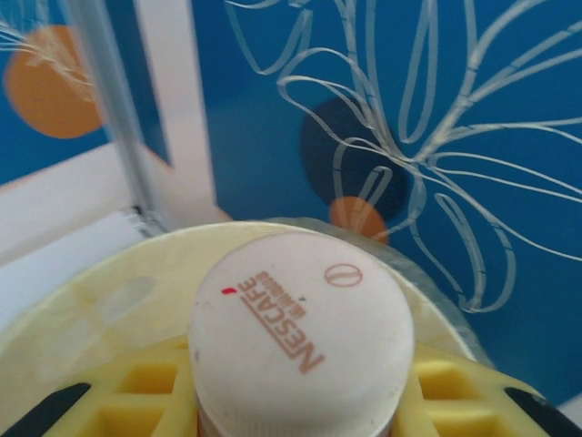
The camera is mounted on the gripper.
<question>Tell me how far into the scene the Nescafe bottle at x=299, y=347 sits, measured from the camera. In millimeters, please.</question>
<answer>The depth is 56 mm.</answer>
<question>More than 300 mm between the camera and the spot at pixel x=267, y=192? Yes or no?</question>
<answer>yes</answer>
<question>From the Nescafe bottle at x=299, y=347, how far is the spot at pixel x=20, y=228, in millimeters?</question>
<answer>Looks like 679 mm.</answer>
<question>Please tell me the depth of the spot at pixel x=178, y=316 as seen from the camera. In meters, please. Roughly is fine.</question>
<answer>Depth: 0.29 m.</answer>
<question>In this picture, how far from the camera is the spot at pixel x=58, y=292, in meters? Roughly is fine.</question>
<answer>Depth: 0.21 m.</answer>
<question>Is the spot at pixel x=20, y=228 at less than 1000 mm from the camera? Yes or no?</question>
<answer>yes</answer>
